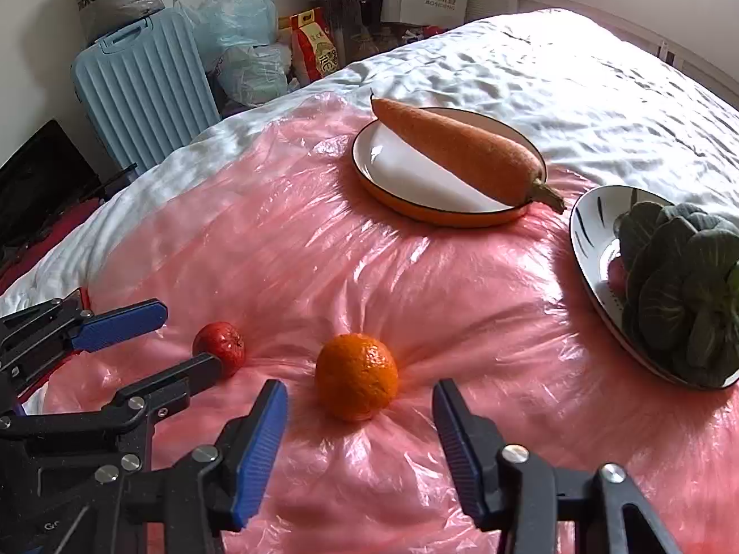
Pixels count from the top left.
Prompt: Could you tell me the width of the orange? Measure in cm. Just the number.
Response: 4.3

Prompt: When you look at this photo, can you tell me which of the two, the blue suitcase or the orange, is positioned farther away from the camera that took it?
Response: blue suitcase

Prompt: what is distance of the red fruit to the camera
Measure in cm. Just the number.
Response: 18.6

